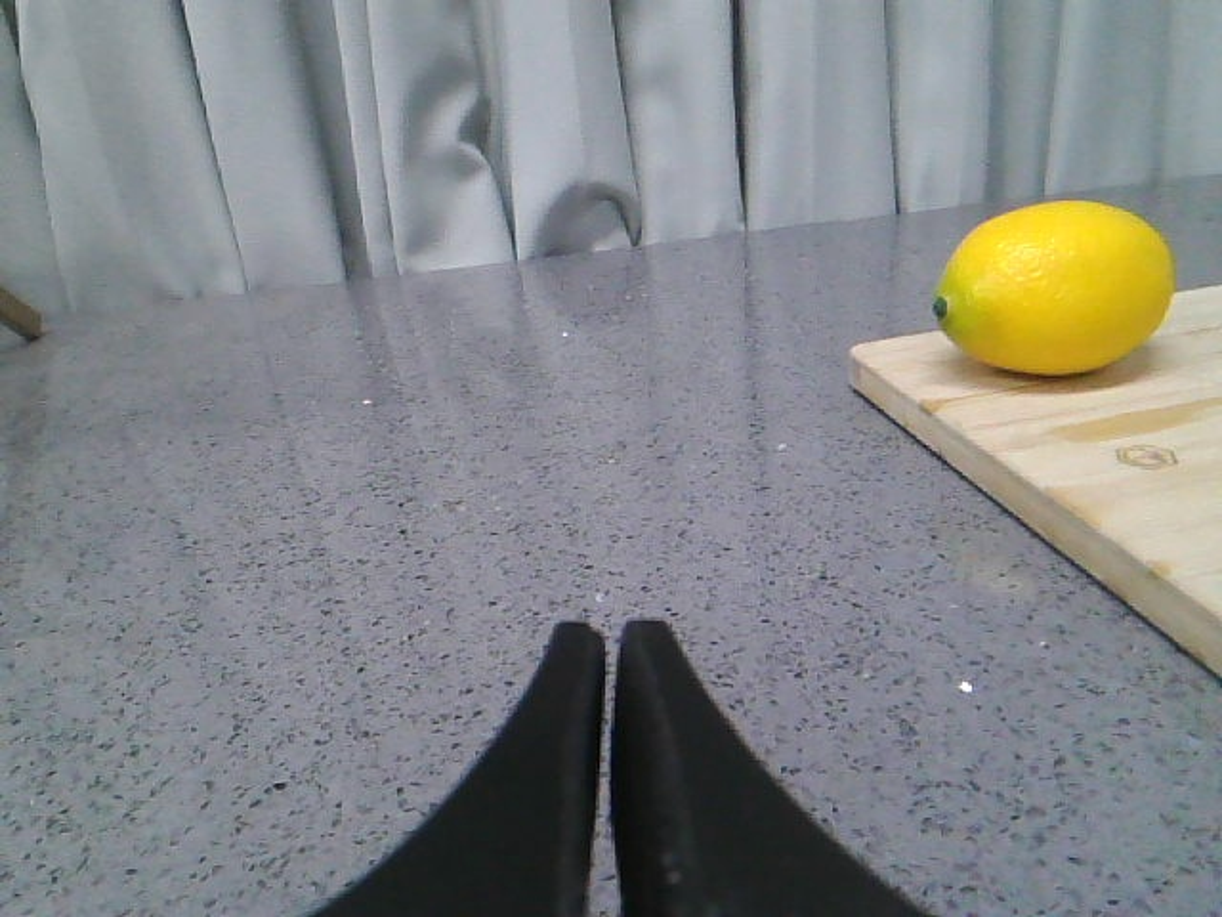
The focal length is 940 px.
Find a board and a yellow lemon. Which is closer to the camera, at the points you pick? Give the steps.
Board: at (1104, 457), depth ~ 29.0 cm
Yellow lemon: at (1054, 287), depth ~ 32.1 cm
Compare the depths: 29.0 < 32.1
Answer: board
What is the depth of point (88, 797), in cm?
22.5
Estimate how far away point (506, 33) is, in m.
0.666
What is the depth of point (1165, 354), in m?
0.363
